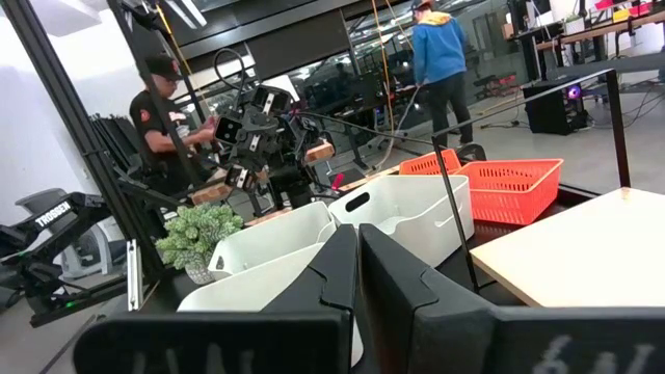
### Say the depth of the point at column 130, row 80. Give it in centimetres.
Approx. 356.6 cm

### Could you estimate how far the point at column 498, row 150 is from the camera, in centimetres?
Approx. 356.4 cm

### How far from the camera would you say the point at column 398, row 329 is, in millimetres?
Approx. 65 mm

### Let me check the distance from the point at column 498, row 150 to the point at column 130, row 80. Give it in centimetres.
Approx. 396.9 cm

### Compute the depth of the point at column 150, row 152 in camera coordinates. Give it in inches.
Approx. 81.8 in

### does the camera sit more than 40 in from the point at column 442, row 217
No

